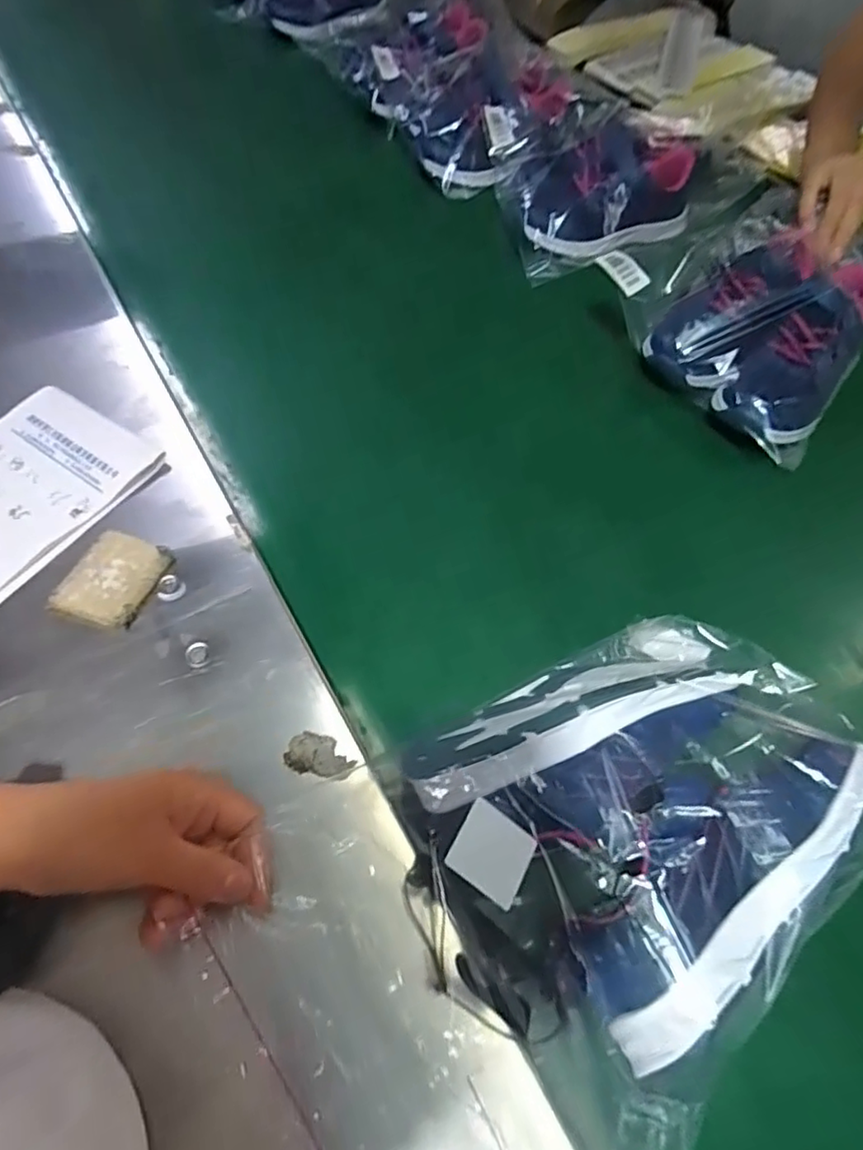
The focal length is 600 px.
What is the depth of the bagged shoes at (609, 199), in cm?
67.3
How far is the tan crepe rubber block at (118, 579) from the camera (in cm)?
41.5
